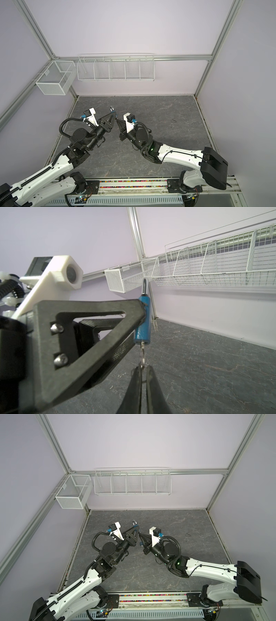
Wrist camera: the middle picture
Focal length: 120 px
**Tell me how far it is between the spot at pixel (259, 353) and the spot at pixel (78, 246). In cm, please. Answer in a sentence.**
The direct distance between the spot at pixel (259, 353) and the spot at pixel (78, 246) works out to 83.2 centimetres.

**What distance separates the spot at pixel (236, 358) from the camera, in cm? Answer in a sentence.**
In this image, the depth of the spot at pixel (236, 358) is roughly 41.6 centimetres.

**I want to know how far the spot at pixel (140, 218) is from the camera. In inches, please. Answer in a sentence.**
The distance between the lens and the spot at pixel (140, 218) is 25.7 inches.

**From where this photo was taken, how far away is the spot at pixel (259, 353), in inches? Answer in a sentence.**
Along the camera's viewing axis, the spot at pixel (259, 353) is 16.0 inches out.

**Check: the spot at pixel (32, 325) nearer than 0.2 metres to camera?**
Yes.

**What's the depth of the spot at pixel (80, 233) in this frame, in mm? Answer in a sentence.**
Relative to the camera, the spot at pixel (80, 233) sits at a depth of 523 millimetres.

